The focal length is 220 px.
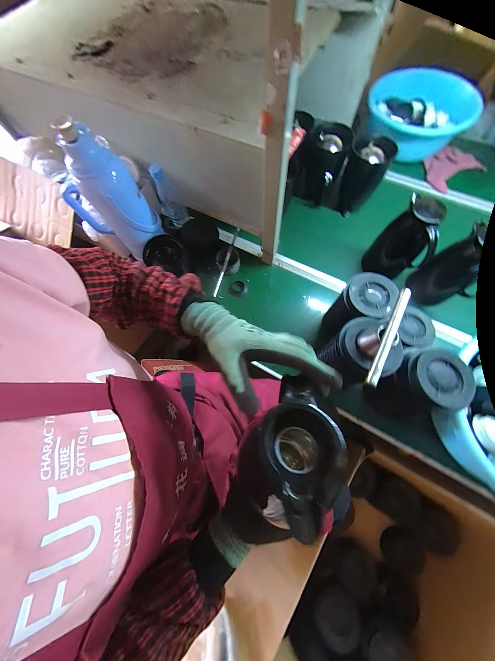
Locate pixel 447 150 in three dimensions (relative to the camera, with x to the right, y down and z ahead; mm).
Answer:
(606, -545, 651)

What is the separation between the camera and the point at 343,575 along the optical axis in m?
0.71

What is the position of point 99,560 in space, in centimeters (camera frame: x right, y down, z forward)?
(-11.2, 17.3, 16.2)

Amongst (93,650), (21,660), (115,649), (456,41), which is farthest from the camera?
(456,41)

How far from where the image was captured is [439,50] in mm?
613

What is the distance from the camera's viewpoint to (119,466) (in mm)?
198

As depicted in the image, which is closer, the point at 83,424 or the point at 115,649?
the point at 83,424

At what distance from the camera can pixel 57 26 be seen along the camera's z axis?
43.1 cm

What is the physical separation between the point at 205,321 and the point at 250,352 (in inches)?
3.02

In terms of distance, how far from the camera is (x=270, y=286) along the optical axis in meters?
0.73

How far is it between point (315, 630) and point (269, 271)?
1107mm

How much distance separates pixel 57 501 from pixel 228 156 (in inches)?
24.38

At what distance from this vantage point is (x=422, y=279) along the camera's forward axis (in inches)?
23.80

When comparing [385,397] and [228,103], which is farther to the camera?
[385,397]

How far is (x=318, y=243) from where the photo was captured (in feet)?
2.82

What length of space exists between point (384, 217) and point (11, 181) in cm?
112.8

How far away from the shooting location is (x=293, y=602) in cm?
51.3

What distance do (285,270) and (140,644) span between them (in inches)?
30.63

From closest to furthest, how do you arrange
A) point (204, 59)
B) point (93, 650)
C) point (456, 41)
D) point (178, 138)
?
point (93, 650), point (204, 59), point (178, 138), point (456, 41)

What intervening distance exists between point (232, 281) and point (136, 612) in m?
0.69

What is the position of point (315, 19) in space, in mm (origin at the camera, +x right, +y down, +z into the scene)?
(105, -480, 333)

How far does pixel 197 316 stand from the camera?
0.29 m
